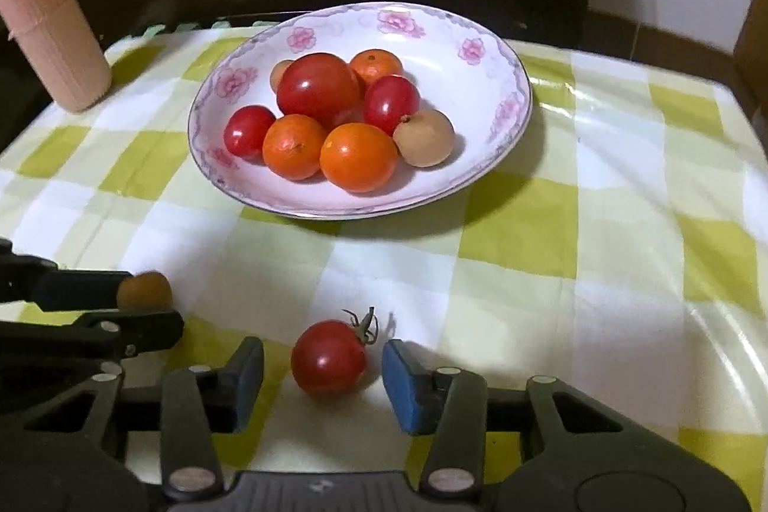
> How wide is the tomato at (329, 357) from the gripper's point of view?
0.026 metres
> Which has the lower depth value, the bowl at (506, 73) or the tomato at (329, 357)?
the tomato
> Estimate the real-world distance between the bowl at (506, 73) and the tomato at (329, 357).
0.172 metres
